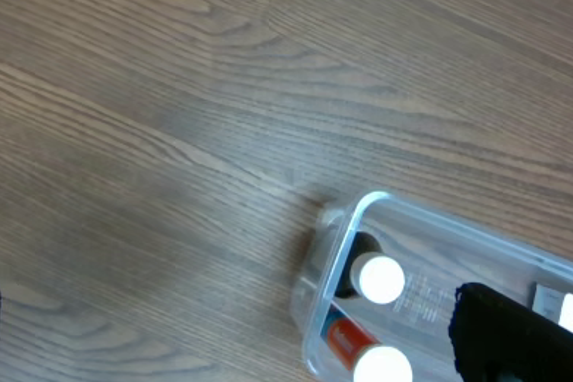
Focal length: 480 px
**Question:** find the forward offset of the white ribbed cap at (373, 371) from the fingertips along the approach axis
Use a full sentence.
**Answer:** The fingertips would draw level with the white ribbed cap at (373, 371) after a forward move of 0.112 m.

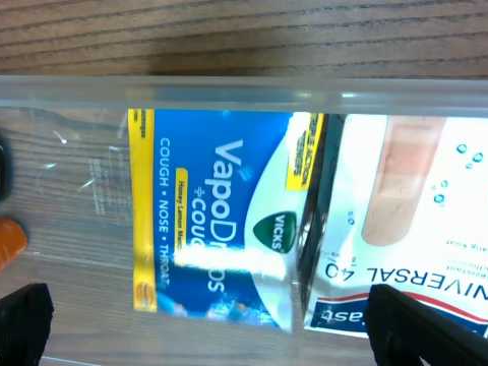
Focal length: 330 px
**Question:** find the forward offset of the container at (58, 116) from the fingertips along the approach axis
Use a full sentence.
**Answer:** The fingertips would draw level with the container at (58, 116) after a forward move of 0.106 m.

